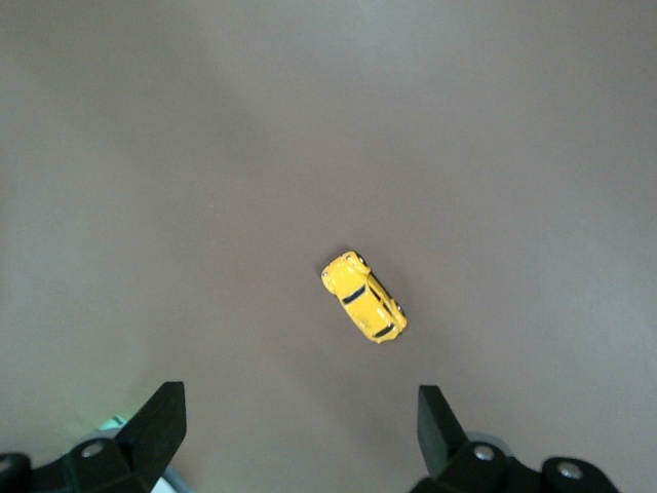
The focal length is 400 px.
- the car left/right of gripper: right
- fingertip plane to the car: 24.2cm
